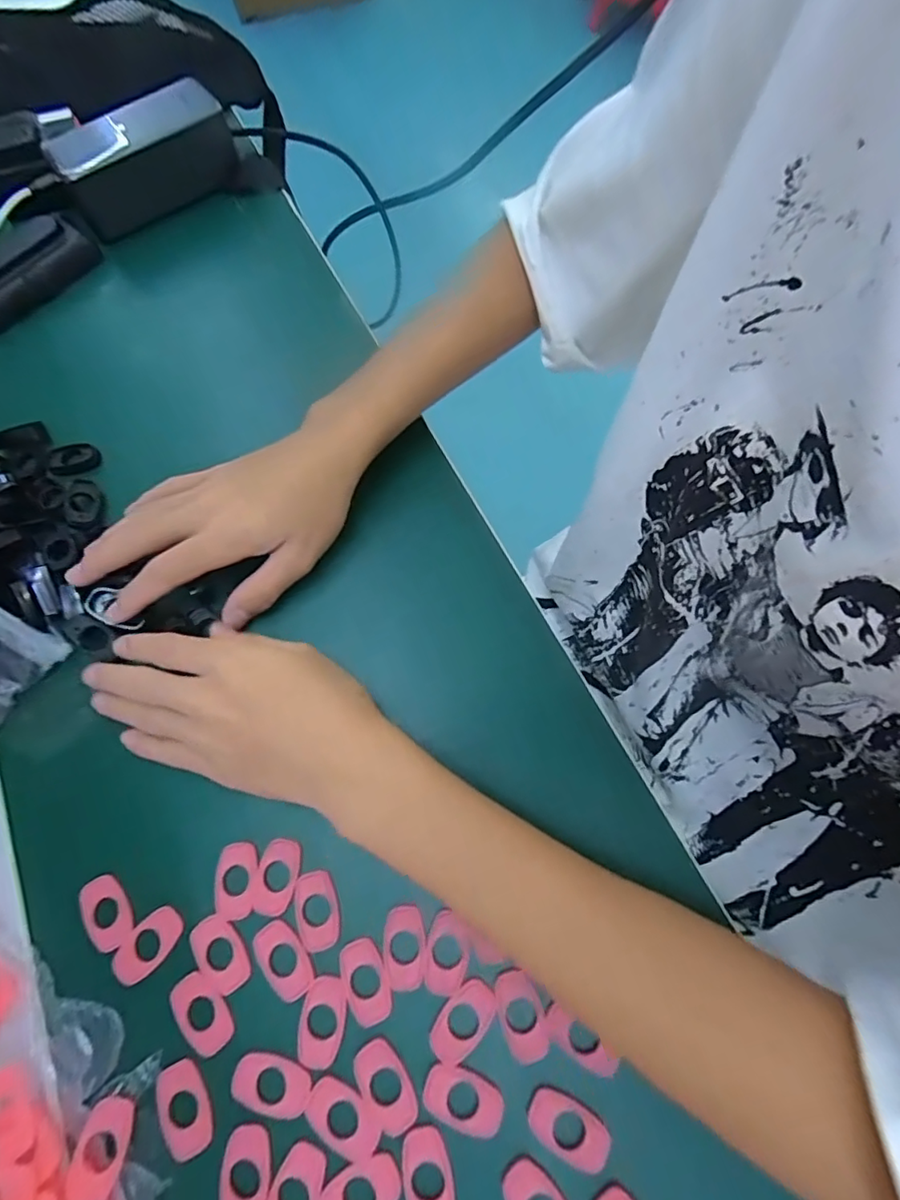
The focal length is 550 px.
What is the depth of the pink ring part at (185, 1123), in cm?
23.0
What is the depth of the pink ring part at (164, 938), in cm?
24.9
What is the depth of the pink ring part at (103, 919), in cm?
25.6
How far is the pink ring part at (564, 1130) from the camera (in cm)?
22.4
